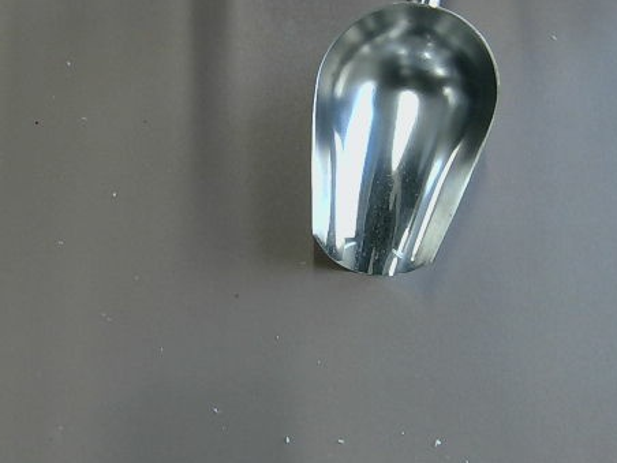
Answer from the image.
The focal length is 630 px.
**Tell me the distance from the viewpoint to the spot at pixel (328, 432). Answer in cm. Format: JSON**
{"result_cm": 35.3}

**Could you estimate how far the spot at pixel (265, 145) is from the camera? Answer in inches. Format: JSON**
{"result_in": 15.0}

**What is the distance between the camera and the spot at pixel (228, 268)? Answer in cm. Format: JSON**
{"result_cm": 36.9}

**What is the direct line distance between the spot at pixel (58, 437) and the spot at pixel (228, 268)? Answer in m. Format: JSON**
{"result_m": 0.136}

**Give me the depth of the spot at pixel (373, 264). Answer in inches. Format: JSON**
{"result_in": 14.1}

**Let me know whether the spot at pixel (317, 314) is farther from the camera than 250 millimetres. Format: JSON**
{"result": true}

